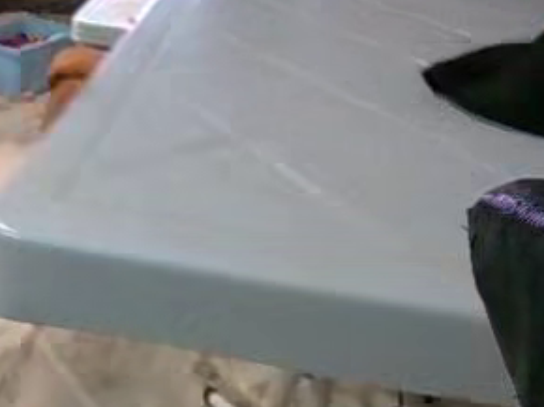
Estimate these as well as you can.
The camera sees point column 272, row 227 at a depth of 31.5 cm.
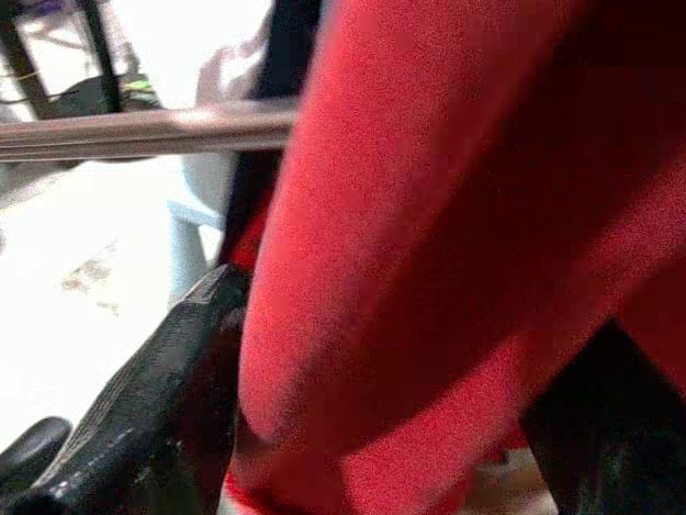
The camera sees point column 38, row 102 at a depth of 84.5 cm.
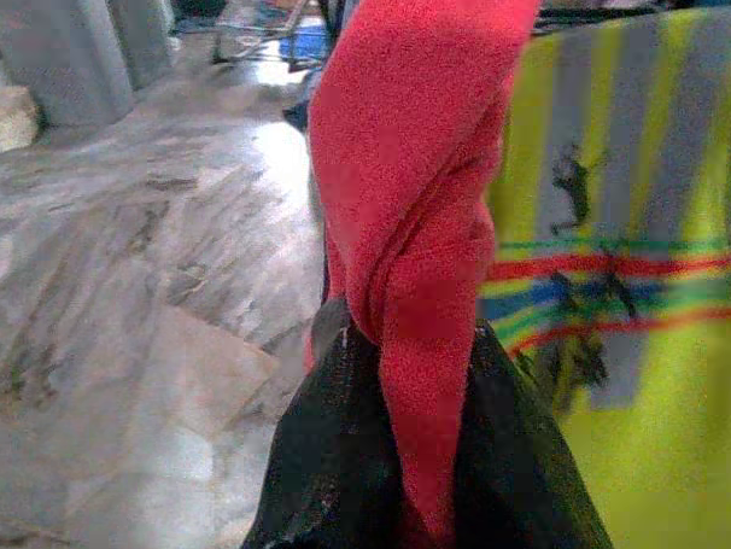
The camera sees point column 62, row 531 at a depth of 77.3 cm.
